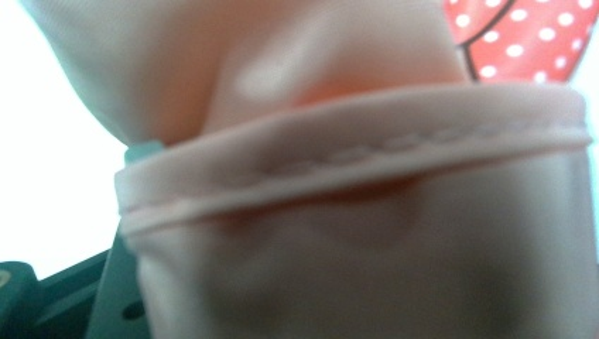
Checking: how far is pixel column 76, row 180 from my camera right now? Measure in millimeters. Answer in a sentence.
That's 281 millimetres.
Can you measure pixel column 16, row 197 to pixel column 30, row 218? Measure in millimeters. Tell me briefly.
Around 26 millimetres, point to point.
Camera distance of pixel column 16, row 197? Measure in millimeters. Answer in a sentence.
That's 275 millimetres.
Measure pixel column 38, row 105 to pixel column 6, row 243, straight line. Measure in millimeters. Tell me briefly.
Roughly 135 millimetres in a straight line.
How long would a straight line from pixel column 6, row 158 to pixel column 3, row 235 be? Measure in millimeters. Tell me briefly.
71 millimetres or so.
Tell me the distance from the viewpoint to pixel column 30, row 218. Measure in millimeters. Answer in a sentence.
That's 270 millimetres.
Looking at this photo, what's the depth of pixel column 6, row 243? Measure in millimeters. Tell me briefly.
263 millimetres, roughly.
